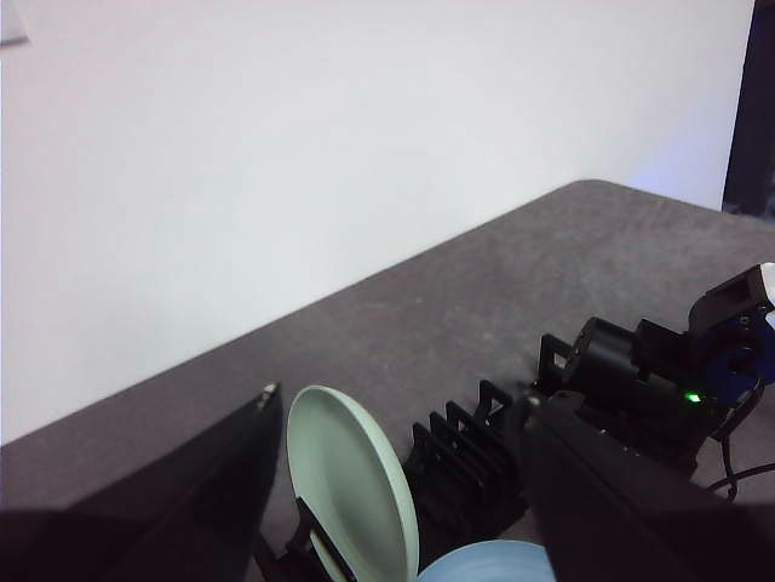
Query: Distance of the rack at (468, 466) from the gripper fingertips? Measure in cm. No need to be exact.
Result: ~43 centimeters
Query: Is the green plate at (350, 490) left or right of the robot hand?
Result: left
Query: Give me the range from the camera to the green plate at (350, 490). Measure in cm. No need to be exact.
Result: ~51 centimeters
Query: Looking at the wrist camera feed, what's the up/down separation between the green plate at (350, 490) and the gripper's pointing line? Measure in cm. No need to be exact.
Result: 28 centimeters down
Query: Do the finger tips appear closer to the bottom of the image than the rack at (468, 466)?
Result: no
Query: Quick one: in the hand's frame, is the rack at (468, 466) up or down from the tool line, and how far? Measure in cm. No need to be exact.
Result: 27 centimeters down
